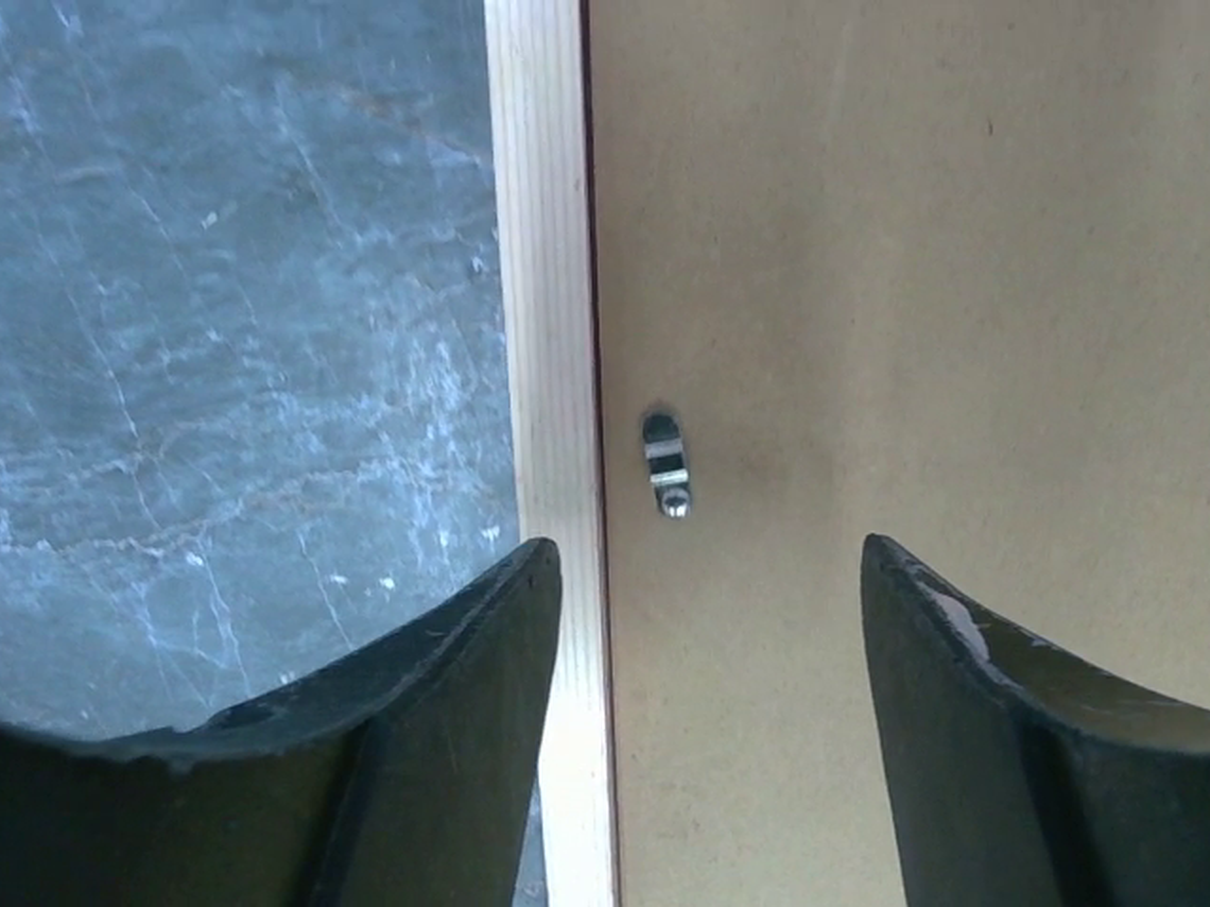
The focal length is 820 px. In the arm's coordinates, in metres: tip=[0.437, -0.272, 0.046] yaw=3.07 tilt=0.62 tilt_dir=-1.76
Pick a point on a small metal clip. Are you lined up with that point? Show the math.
Small metal clip: pixel (662, 435)
Spot straight below the gripper: (697, 505)
Error right in the picture ≈ -0.007 m
Error up in the picture ≈ 0.016 m
Picture right, in the arm's axes = (cos(yaw), sin(yaw)) = (cos(3.07), sin(3.07)) = (-0.997, 0.072)
Picture up, in the arm's axes = (-sin(yaw), cos(yaw)) = (-0.072, -0.997)
Move = error right × picture right + error up × picture up = -0.007 × (-0.997, 0.072) + 0.016 × (-0.072, -0.997) = (0.006, -0.016) m
Target = tip + move = (0.437, -0.272) + (0.006, -0.016) = (0.443, -0.288) m
Length of the move = √(0.006² + (-0.016)²) = 0.017 m
Lined up (within 0.02 m)? 0.017 < 0.02, so yes
